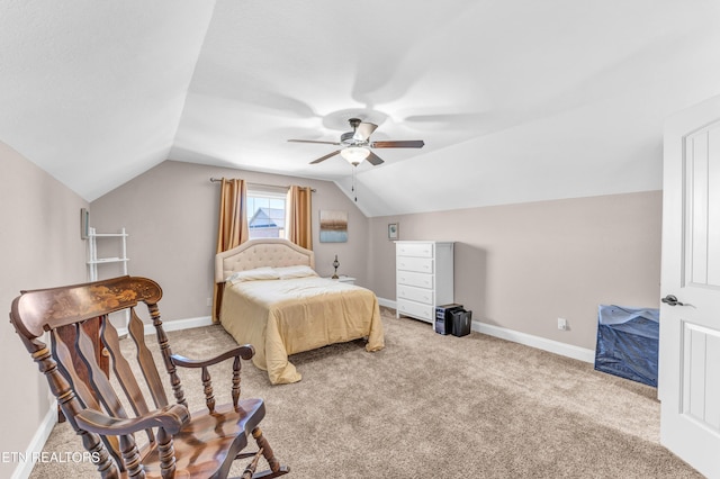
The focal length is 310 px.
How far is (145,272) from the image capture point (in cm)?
425

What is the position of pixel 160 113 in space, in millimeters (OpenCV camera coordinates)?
(-1537, -974, 2408)

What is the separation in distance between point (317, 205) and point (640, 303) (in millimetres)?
4608

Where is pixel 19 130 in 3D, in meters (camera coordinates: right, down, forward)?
(-1.66, -0.53, 1.53)

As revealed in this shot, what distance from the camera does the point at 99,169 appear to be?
286 centimetres

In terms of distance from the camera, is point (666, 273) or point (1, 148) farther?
point (666, 273)

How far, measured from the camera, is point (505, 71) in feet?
6.88

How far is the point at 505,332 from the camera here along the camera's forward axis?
13.3 feet

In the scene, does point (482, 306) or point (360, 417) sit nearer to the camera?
point (360, 417)

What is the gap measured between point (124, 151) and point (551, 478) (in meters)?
3.95

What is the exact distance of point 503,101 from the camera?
2.53m

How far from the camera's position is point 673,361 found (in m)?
1.93

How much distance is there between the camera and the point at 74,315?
128 centimetres

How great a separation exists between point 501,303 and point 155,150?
14.9 feet

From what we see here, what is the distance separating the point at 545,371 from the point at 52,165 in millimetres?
4462

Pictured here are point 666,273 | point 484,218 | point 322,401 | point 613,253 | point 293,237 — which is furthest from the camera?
point 293,237

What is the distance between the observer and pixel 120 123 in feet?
7.01

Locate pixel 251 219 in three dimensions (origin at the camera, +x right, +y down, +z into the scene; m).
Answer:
(-1.81, -0.33, 5.23)

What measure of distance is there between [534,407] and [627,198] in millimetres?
2216

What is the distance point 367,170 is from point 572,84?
3156 millimetres

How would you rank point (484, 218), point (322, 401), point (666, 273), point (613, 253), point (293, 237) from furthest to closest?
point (293, 237) → point (484, 218) → point (613, 253) → point (322, 401) → point (666, 273)

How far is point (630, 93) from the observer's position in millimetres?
2326

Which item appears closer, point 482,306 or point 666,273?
point 666,273
